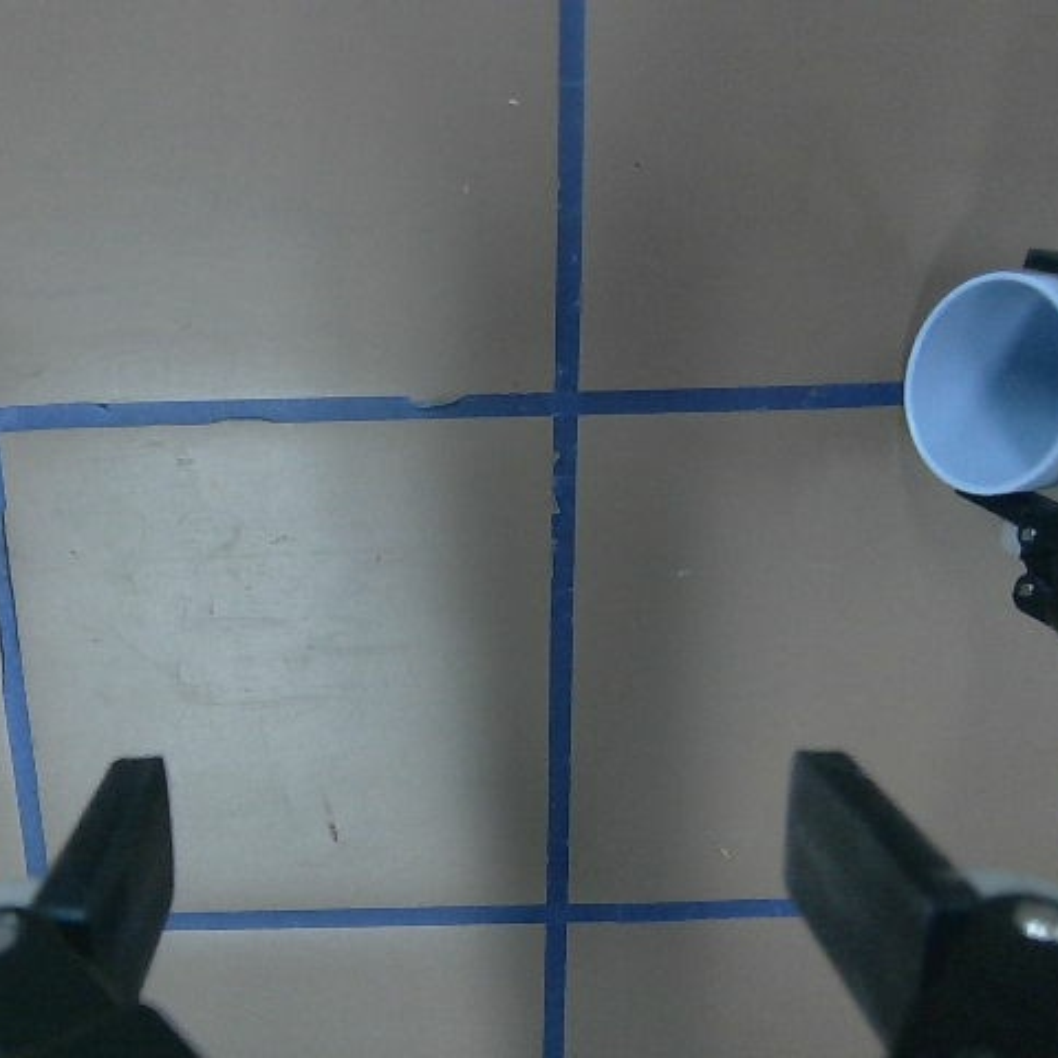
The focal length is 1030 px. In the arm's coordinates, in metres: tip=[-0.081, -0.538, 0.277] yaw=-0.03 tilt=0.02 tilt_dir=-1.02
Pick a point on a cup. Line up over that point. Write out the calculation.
Cup: pixel (999, 358)
Spot straight below the gripper: (439, 474)
Gap right in the picture ≈ 0.213 m
Gap up in the picture ≈ 0.045 m
Picture right, in the arm's axes = (cos(yaw), sin(yaw)) = (cos(-0.03), sin(-0.03)) = (1.000, -0.030)
Picture up, in the arm's axes = (-sin(yaw), cos(yaw)) = (0.030, 1.000)
Move = gap right * picture right + gap up * picture up = 0.213 * (1.000, -0.030) + 0.045 * (0.030, 1.000) = (0.214, 0.039) m
New position = tip + move = (-0.081, -0.538) + (0.214, 0.039) = (0.133, -0.499) m
Distance to move = sqrt(0.214^2 + 0.039^2) = 0.218 m
Lined up before moving (within 0.02 m)? 0.218 >= 0.02, so no
